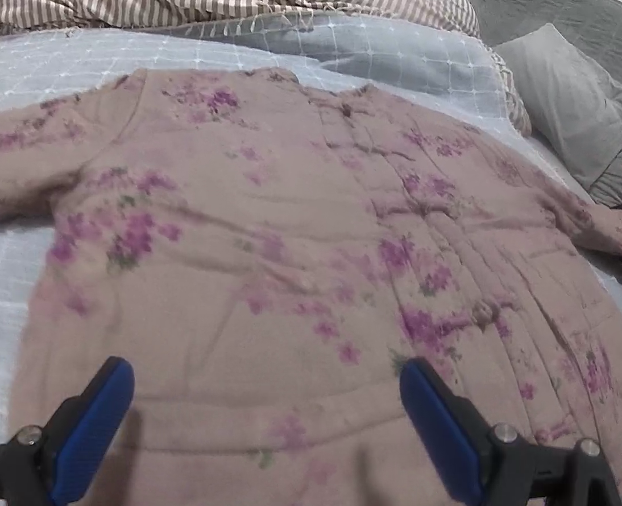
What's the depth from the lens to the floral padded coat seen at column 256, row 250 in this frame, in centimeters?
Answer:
The range from the camera to the floral padded coat seen at column 256, row 250 is 19.1 cm.
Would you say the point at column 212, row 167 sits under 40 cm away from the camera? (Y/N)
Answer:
Y.
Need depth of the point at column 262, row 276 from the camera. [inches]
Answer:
The point at column 262, row 276 has a depth from the camera of 7.1 in.
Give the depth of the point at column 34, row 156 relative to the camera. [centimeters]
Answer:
In camera coordinates, the point at column 34, row 156 has a depth of 19.6 cm.
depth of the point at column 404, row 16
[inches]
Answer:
The estimated depth of the point at column 404, row 16 from the camera is 26.8 in.
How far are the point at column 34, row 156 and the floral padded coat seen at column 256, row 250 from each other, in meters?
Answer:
The direct distance between the point at column 34, row 156 and the floral padded coat seen at column 256, row 250 works out to 0.190 m.
